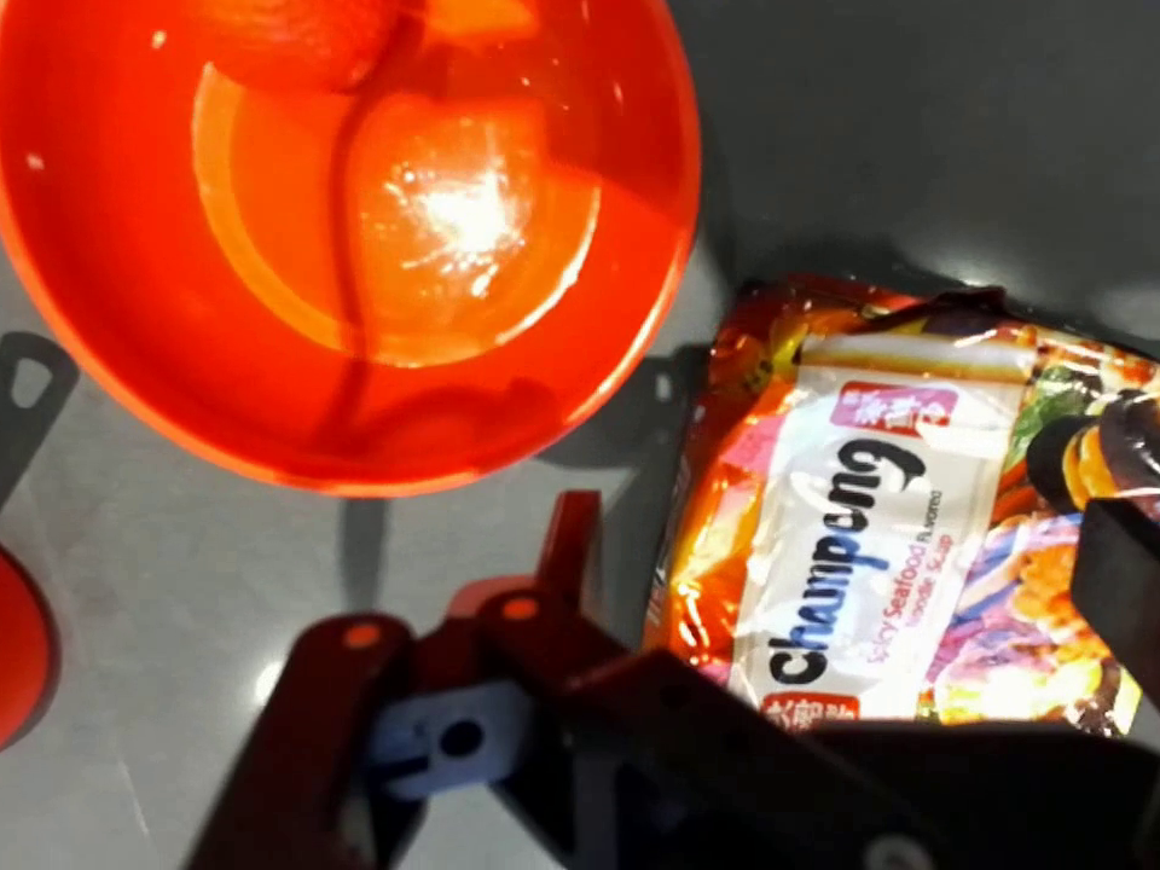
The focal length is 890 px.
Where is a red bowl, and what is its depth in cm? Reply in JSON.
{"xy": [280, 261], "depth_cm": 22.7}
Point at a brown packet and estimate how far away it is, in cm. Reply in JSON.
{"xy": [897, 520], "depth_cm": 21.3}
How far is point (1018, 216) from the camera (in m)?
0.236
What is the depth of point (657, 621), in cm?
24.1
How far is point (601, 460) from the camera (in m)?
0.251
